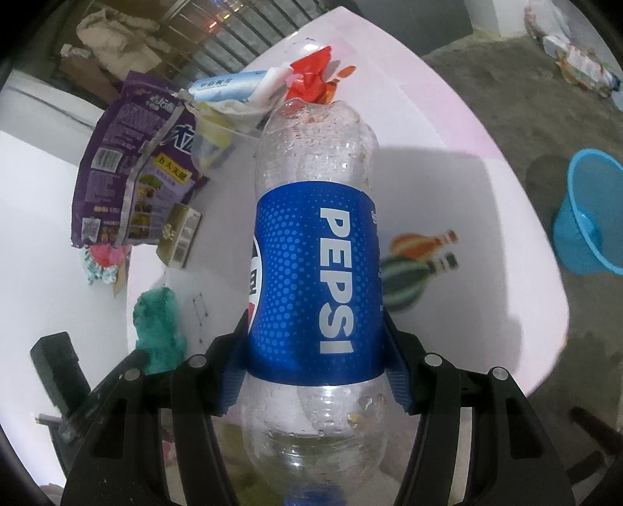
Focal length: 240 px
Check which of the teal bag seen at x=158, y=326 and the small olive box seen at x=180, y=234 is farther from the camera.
small olive box
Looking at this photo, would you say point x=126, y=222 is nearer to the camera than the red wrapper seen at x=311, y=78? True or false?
False
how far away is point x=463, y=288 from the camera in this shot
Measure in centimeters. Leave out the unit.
10.4
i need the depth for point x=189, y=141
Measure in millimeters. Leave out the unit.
228
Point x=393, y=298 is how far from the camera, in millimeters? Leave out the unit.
124
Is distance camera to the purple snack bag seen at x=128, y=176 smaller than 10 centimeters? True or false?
False
